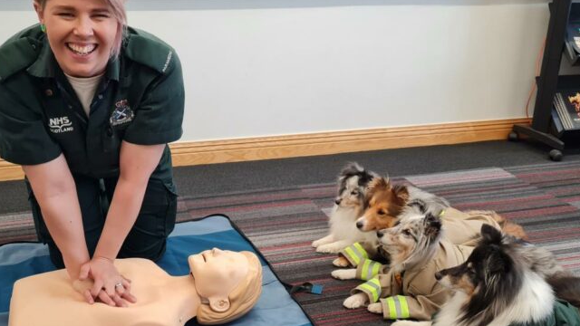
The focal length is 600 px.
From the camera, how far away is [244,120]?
346 centimetres

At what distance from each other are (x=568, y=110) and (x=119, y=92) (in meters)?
2.95

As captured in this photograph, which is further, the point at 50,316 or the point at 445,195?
the point at 445,195

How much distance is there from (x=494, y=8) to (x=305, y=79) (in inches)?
49.6

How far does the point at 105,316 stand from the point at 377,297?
3.08 ft

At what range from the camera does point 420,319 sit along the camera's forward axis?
6.60 ft

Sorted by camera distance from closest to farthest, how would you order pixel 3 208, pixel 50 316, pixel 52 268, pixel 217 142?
pixel 50 316 → pixel 52 268 → pixel 3 208 → pixel 217 142

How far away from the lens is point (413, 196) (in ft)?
7.62

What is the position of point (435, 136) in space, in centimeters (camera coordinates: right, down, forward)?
(94, -17, 388)

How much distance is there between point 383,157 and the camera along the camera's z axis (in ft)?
12.0

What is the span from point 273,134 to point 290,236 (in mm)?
1047

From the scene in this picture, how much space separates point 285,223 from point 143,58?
1226 mm

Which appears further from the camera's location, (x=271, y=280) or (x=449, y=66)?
(x=449, y=66)

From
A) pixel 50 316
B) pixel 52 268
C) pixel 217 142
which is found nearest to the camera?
pixel 50 316

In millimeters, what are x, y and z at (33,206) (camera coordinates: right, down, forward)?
(-895, 154, 2055)

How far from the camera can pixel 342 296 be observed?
218 centimetres

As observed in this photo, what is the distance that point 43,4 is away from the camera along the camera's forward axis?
4.98ft

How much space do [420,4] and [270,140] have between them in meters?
1.20

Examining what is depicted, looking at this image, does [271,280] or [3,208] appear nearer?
[271,280]

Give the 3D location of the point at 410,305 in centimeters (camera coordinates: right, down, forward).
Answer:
(40, 48, 200)

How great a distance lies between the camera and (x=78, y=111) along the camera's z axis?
69.3 inches

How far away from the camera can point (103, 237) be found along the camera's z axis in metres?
1.82

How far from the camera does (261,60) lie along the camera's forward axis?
133 inches
